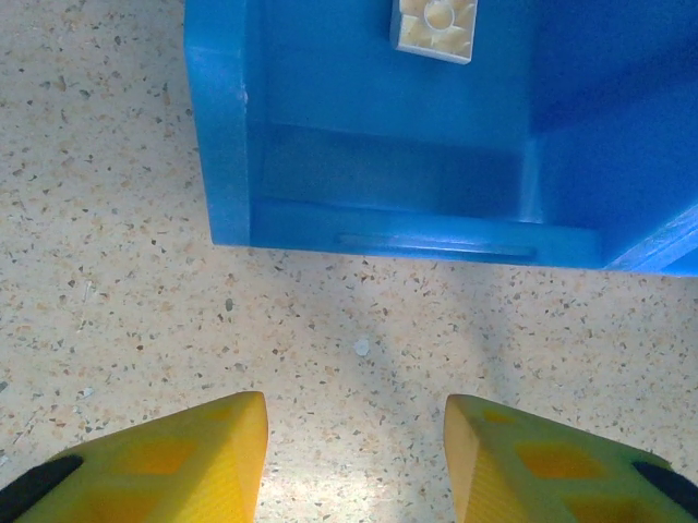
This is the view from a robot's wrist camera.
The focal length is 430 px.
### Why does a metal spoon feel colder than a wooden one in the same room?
Metal conducts heat away from your hand faster than wood does.

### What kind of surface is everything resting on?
A pale, speckled, terrazzo-like surface

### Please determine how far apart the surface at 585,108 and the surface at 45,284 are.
0.228 m

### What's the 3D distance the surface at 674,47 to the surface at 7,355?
0.263 m

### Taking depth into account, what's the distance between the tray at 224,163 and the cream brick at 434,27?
0.119 m

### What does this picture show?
It shows a gripper's two yellow fingers in front of a blue plastic bin that has a cream toy brick in it.

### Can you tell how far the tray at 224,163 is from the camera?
0.107 m

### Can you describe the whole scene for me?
A blue plastic bin sits on a pale surface flecked with brown and grey, and a cream toy brick lies inside it near the top edge of the view. Two yellow-orange gripper fingers reach in from the bottom corners, with an empty gap between them.

